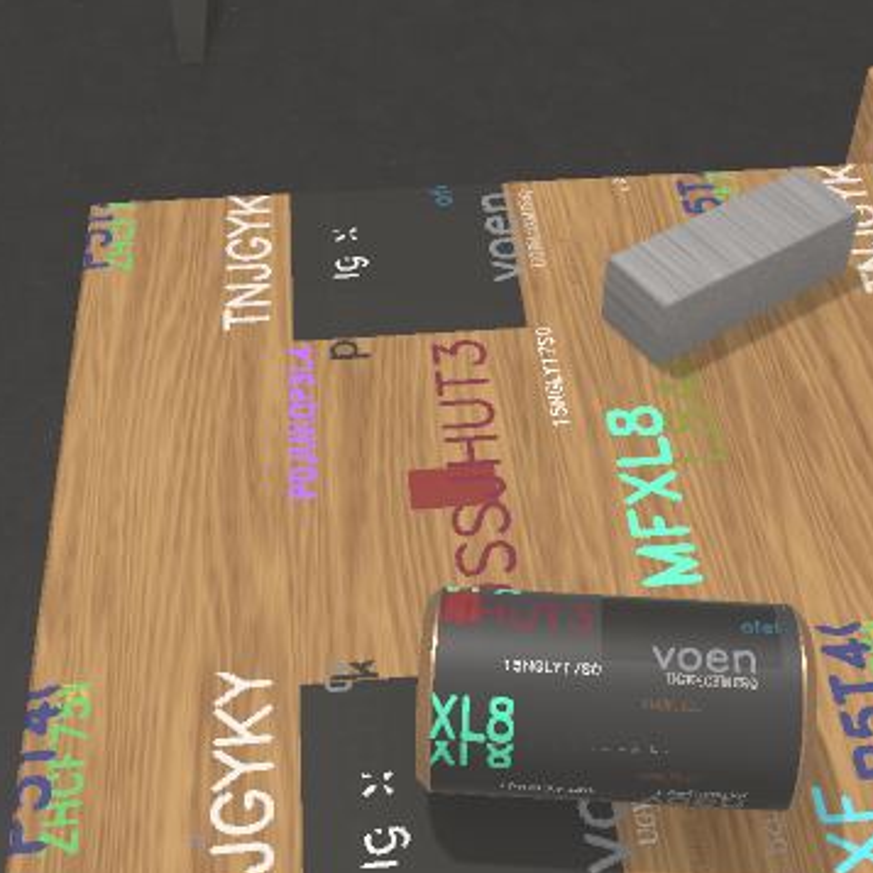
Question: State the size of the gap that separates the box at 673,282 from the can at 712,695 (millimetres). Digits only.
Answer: 155

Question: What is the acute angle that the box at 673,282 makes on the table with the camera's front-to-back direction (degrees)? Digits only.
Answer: 57

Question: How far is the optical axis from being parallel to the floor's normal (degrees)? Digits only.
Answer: 43

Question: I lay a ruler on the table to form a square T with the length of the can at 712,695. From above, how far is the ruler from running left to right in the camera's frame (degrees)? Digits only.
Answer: 85

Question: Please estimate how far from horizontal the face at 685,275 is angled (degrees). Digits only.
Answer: 0

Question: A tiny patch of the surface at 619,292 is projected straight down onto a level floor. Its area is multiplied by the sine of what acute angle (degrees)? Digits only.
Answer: 0

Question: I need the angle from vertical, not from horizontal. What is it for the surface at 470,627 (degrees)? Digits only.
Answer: 87

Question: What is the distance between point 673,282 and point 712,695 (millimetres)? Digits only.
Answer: 221

